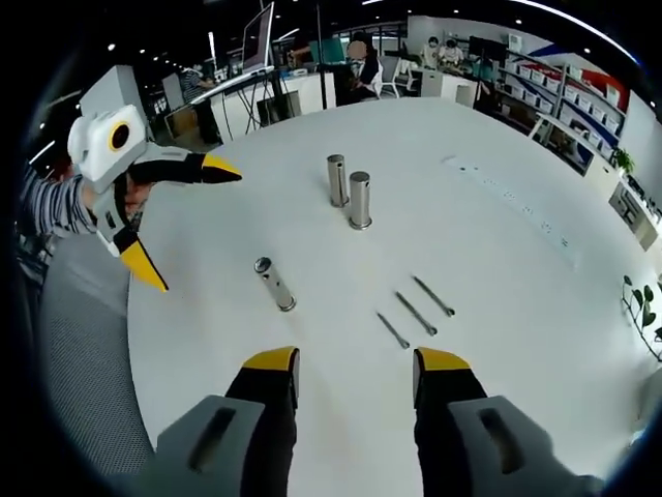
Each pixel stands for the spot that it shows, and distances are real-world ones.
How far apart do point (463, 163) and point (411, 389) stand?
387 mm

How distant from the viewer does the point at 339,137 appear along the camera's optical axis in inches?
16.51

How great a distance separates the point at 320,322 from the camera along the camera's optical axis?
18.3 centimetres

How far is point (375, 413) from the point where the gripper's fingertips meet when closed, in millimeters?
62

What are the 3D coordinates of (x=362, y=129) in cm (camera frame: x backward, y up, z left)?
(-44.6, 28.5, -4.2)

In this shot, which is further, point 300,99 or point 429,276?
point 300,99

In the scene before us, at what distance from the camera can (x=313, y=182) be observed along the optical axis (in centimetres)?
31.2

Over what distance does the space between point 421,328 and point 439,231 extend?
0.12m

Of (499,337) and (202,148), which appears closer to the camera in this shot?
(499,337)

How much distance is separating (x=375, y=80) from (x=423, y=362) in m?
2.66

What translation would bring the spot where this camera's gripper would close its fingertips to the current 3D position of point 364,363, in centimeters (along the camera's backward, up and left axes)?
(-3.3, -2.5, -1.2)

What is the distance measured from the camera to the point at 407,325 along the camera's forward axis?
176 mm

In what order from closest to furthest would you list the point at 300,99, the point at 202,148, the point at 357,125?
the point at 357,125, the point at 300,99, the point at 202,148

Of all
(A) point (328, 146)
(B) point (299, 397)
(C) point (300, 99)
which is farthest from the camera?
(C) point (300, 99)

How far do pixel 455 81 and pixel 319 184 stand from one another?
3.64 metres

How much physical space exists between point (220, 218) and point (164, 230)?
127 mm

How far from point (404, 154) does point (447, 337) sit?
318 millimetres

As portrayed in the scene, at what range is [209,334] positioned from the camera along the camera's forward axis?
175mm

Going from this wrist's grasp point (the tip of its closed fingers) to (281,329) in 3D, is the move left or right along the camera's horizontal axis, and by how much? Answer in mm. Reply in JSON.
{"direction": "left", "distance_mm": 59}

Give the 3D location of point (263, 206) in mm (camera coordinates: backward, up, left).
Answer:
(-286, 66, 113)

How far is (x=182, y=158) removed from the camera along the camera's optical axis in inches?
6.64

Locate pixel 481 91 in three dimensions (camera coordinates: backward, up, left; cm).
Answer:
(-249.0, 287.4, -242.1)

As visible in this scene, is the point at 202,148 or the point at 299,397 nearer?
the point at 299,397

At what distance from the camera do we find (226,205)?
29.7 cm

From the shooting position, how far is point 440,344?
16.3 centimetres

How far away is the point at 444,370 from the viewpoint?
0.08 meters

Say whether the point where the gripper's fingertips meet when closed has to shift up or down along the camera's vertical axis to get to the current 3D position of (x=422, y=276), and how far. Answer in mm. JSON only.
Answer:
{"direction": "up", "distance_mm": 40}
